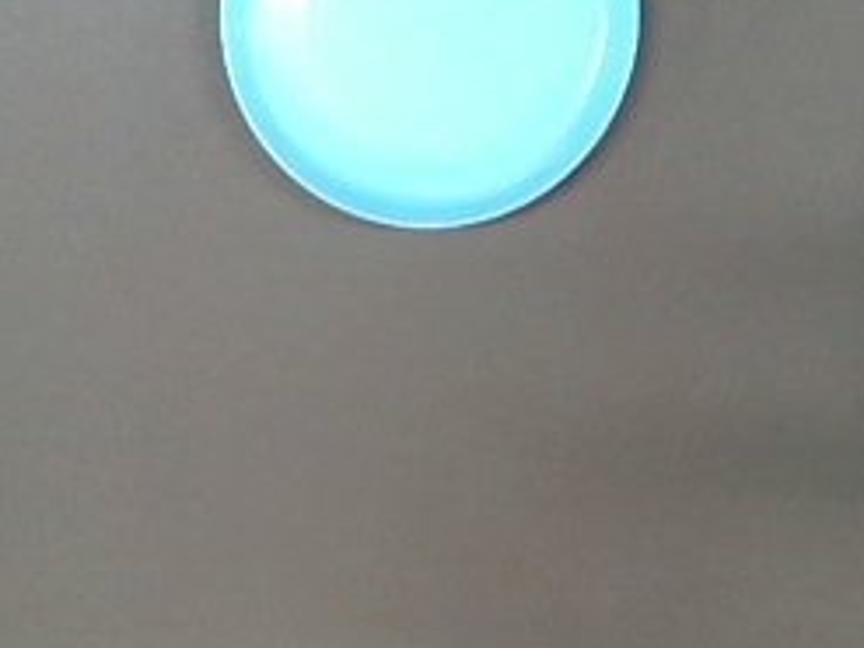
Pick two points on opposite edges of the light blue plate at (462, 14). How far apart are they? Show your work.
Real size ≈ 18.5 cm
Edge pixels: (222, 14), (638, 14)
Apparent size = 638 - 222 = 416 px
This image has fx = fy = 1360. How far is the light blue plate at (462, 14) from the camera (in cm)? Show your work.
Distance = focal length × real size / apparent size = 1360 × 18.5 / 416 = 60.5 cm
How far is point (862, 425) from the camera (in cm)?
63.6
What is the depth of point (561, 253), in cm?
63.2
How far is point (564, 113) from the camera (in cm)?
61.2
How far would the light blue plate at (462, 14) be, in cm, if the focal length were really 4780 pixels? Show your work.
Distance = focal length × real size / apparent size = 4780 × 18.5 / 416 = 212.6 cm
